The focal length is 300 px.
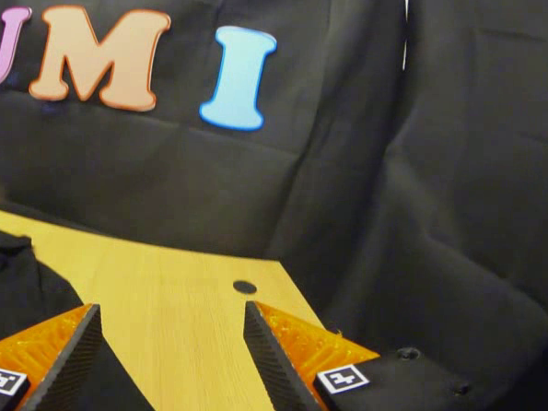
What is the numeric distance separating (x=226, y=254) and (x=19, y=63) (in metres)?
0.865

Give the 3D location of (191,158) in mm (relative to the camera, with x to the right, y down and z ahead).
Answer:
(-204, -135, 734)

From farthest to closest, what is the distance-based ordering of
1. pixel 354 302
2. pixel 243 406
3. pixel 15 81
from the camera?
pixel 354 302 → pixel 15 81 → pixel 243 406

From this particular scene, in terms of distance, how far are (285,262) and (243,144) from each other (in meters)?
0.404

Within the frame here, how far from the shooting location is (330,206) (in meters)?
0.873

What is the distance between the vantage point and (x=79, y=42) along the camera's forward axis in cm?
56.0

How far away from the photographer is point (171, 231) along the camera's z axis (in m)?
0.777

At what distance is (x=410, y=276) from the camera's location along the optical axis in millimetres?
760

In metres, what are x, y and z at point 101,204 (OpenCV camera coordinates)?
(-0.451, -0.003, 0.710)

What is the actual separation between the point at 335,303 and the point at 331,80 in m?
0.773

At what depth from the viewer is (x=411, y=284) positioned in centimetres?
75.2

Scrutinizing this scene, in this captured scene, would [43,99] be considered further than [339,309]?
No

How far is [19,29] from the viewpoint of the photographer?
1.579ft

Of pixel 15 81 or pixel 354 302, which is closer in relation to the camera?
pixel 15 81

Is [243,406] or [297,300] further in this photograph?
[297,300]

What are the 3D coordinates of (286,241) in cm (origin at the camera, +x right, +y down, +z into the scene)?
(4.1, 11.5, 87.0)

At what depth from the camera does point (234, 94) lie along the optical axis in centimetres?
71.1

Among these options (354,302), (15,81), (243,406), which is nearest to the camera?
(243,406)

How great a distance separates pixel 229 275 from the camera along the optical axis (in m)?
0.625

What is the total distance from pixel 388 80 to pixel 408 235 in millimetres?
495

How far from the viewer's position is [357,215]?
2.986ft

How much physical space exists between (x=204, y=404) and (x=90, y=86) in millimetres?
804

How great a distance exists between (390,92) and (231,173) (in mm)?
561
